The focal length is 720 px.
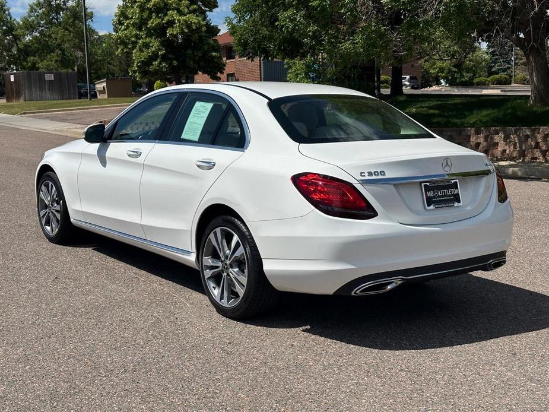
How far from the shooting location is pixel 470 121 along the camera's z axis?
17.1 metres

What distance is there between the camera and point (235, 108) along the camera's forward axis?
5227mm

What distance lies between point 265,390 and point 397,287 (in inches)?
44.2

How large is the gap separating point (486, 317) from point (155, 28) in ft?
148

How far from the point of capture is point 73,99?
5503 centimetres

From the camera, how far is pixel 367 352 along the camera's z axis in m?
4.38

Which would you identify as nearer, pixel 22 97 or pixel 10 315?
pixel 10 315

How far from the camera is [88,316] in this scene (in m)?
5.10

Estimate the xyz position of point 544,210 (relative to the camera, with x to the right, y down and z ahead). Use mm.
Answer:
(3558, 59, 9445)

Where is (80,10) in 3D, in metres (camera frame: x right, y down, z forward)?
(-21.46, -21.55, 79.25)

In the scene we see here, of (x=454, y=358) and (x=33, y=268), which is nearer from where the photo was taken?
(x=454, y=358)

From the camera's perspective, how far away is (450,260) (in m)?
4.57

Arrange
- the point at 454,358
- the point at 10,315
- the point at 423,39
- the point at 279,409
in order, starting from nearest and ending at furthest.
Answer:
1. the point at 279,409
2. the point at 454,358
3. the point at 10,315
4. the point at 423,39

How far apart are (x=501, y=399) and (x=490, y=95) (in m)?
27.5

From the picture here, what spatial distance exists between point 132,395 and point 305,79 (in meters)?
14.2

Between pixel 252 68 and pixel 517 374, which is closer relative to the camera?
pixel 517 374

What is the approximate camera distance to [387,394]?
3.76m

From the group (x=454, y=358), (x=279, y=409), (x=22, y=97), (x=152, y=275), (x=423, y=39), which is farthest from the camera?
(x=22, y=97)

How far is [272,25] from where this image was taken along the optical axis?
20.2m

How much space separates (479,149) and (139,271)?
34.2 feet

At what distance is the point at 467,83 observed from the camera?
2916 inches

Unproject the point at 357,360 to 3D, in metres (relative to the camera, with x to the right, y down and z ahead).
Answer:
(0.49, 0.91, 4.25)

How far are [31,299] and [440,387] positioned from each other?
10.6 ft
